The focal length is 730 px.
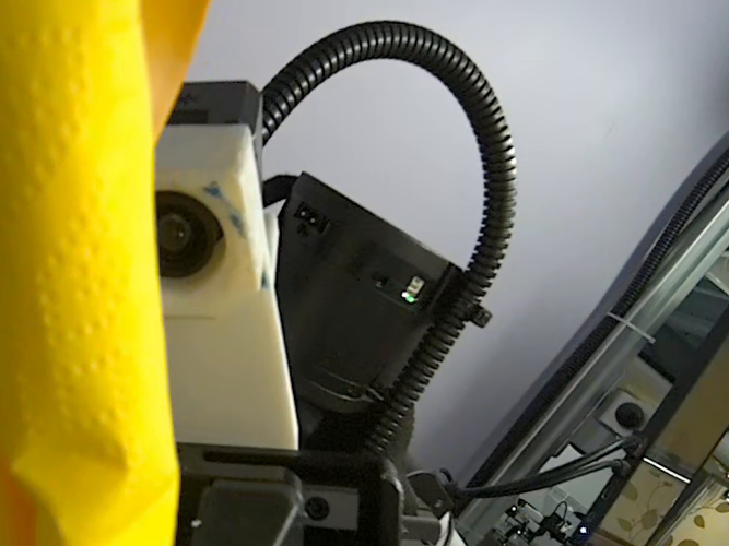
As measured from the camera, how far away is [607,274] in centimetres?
78.5

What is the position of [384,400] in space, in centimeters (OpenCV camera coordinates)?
(0.4, 3.9, 24.8)

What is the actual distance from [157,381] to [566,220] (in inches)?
28.47

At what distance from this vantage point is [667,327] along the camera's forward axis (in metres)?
0.80

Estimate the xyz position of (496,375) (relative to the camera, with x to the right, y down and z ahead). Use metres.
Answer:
(0.116, 0.096, 0.770)

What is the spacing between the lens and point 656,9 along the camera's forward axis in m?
0.75

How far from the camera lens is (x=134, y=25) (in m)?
0.06

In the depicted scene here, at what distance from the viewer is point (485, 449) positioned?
78.0 centimetres

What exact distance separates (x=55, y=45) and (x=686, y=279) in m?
0.80

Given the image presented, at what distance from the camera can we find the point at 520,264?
0.76 m

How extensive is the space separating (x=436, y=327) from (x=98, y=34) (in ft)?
0.67

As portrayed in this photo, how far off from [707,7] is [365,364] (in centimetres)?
63.0

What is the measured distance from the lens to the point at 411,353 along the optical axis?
0.25 m

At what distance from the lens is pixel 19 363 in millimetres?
56

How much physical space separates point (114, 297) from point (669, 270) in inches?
30.39

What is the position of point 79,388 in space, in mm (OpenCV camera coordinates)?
(-24, 9, 59)

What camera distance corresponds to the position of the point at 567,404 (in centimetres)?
77.4
